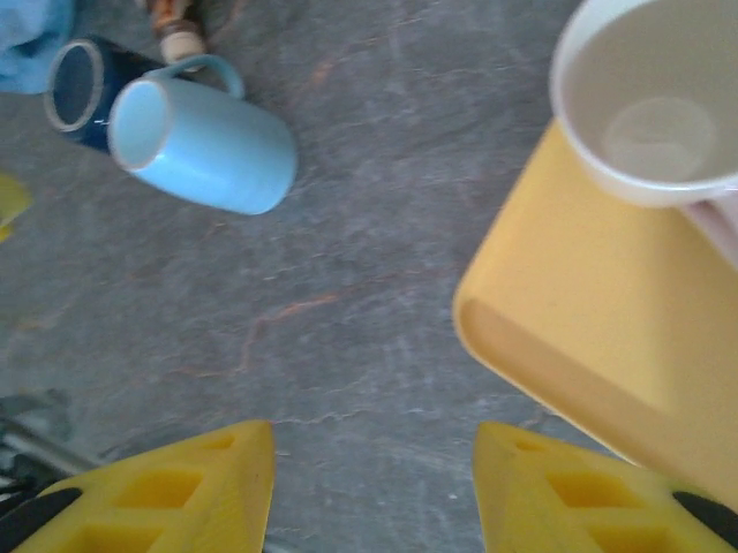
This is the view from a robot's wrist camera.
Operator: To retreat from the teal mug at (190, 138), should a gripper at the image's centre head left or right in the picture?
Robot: right
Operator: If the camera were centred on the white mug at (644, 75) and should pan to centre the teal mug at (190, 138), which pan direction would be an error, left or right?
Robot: right
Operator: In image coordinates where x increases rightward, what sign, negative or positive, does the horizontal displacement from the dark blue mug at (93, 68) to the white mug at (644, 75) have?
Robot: positive
